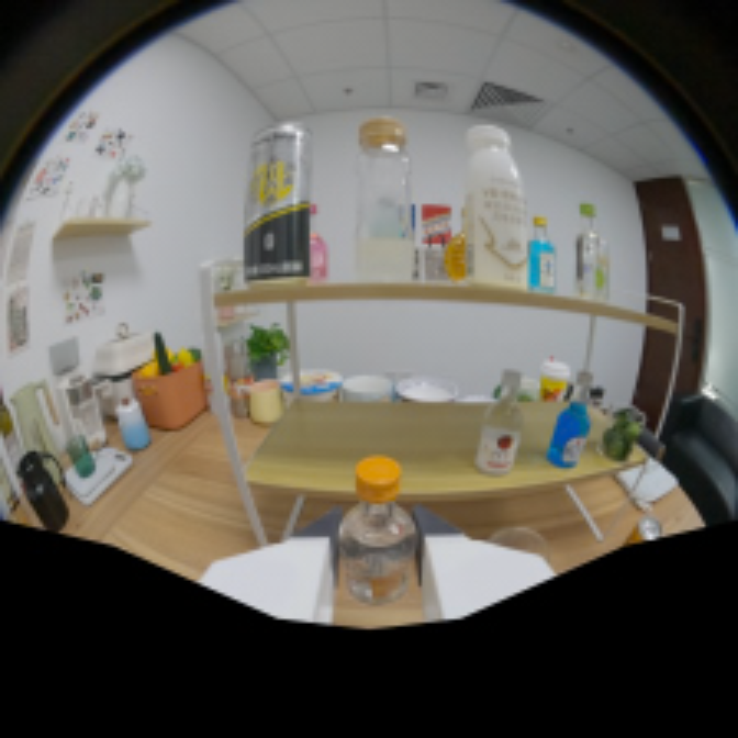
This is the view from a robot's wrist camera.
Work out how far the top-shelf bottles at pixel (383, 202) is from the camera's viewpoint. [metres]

It's roughly 0.180 m from the lens.

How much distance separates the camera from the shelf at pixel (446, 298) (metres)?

I'd say 0.180 m.

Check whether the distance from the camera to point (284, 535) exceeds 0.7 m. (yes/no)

No

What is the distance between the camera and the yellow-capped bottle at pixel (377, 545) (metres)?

It's 0.095 m away.

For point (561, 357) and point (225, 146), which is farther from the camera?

Looks like point (561, 357).

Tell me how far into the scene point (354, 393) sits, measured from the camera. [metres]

Estimated at 0.629 m.

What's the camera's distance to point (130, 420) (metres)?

Close to 0.475 m.

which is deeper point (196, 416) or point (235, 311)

Point (235, 311) is further.

